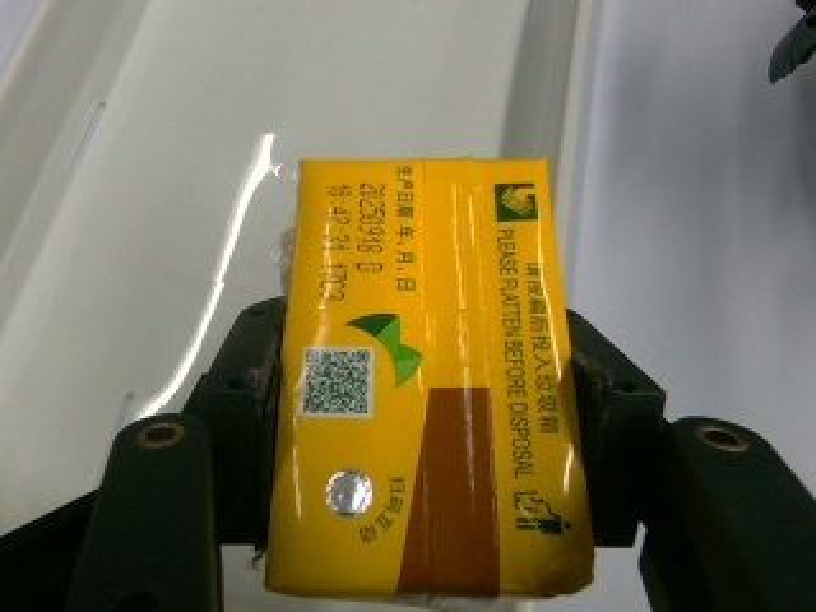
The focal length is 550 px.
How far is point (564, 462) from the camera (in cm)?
7.5
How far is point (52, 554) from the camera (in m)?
0.063
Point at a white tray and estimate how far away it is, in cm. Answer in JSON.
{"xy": [85, 269], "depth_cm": 21.1}
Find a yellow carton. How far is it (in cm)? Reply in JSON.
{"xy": [429, 501], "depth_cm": 7.4}
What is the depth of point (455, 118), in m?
0.232
